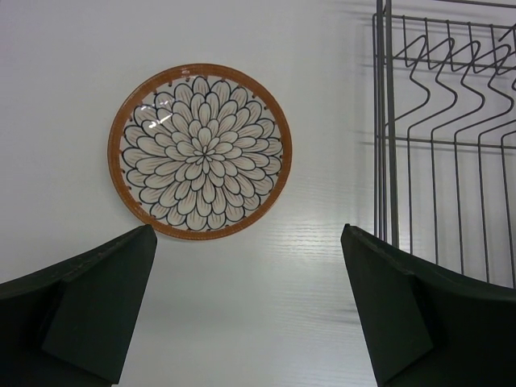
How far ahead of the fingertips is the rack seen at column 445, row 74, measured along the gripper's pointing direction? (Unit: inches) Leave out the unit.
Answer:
12.1
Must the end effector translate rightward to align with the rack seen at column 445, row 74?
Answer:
Yes
